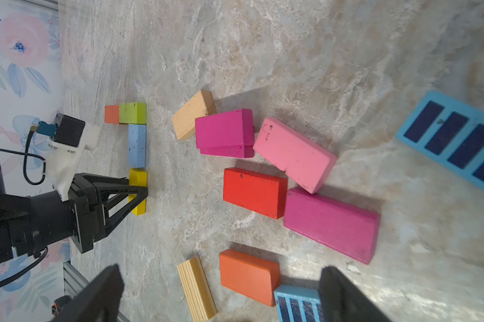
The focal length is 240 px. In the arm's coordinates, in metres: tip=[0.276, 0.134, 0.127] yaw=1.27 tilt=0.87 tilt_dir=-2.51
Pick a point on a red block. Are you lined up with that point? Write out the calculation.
Red block: pixel (255, 191)
Where the gripper would land if it went straight down: (329, 221)
Error right in the image ≈ -0.063 m
Error up in the image ≈ 0.012 m
Image right, in the arm's axes = (cos(yaw), sin(yaw)) = (cos(1.27), sin(1.27)) = (0.296, 0.955)
Image up, in the arm's axes = (-sin(yaw), cos(yaw)) = (-0.955, 0.296)
Move = error right · image right + error up · image up = -0.063 · (0.296, 0.955) + 0.012 · (-0.955, 0.296) = (-0.030, -0.057) m
Goal = tip + move = (0.276, 0.134) + (-0.030, -0.057) = (0.246, 0.077) m
Length of the move = √((-0.030)² + (-0.057)²) = 0.064 m
Lined up (within 0.02 m)? 0.064 ≥ 0.02, so no
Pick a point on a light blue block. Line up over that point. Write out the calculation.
Light blue block: pixel (137, 129)
Where the gripper would land if it went straight down: (329, 221)
Error right in the image ≈ -0.277 m
Error up in the image ≈ 0.068 m
Image right, in the arm's axes = (cos(yaw), sin(yaw)) = (cos(1.27), sin(1.27)) = (0.296, 0.955)
Image up, in the arm's axes = (-sin(yaw), cos(yaw)) = (-0.955, 0.296)
Move = error right · image right + error up · image up = -0.277 · (0.296, 0.955) + 0.068 · (-0.955, 0.296) = (-0.147, -0.244) m
Goal = tip + move = (0.276, 0.134) + (-0.147, -0.244) = (0.129, -0.110) m
Length of the move = √((-0.147)² + (-0.244)²) = 0.285 m
Lined up already (within 0.02 m)? 0.285 ≥ 0.02, so no
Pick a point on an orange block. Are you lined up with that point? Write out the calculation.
Orange block: pixel (251, 274)
Where the gripper would land if it went straight down: (329, 221)
Error right in the image ≈ -0.070 m
Error up in the image ≈ -0.058 m
Image right, in the arm's axes = (cos(yaw), sin(yaw)) = (cos(1.27), sin(1.27)) = (0.296, 0.955)
Image up, in the arm's axes = (-sin(yaw), cos(yaw)) = (-0.955, 0.296)
Move = error right · image right + error up · image up = -0.070 · (0.296, 0.955) + (-0.058) · (-0.955, 0.296) = (0.035, -0.084) m
Goal = tip + move = (0.276, 0.134) + (0.035, -0.084) = (0.311, 0.050) m
Length of the move = √(0.035² + (-0.084)²) = 0.091 m
Lined up (within 0.02 m)? 0.091 ≥ 0.02, so no
